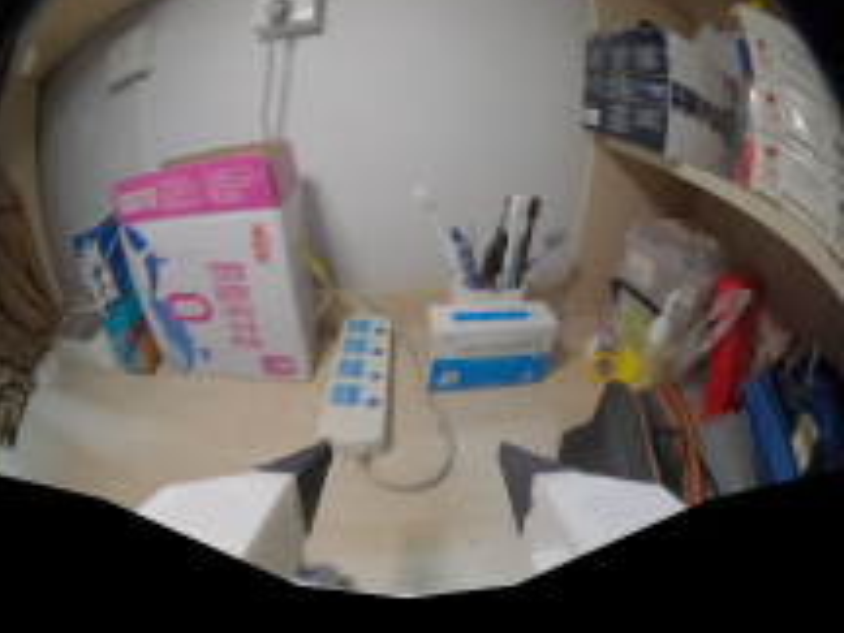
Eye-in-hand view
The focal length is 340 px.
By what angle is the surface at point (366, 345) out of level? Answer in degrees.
around 2 degrees
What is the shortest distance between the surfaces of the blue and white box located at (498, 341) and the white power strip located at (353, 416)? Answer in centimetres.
around 4.9 centimeters
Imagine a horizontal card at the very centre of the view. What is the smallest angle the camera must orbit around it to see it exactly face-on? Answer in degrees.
around 54 degrees
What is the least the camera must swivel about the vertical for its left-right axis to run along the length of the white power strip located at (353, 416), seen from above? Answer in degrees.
around 88 degrees
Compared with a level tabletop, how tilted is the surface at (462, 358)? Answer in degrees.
around 89 degrees
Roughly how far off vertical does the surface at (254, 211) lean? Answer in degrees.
around 2 degrees
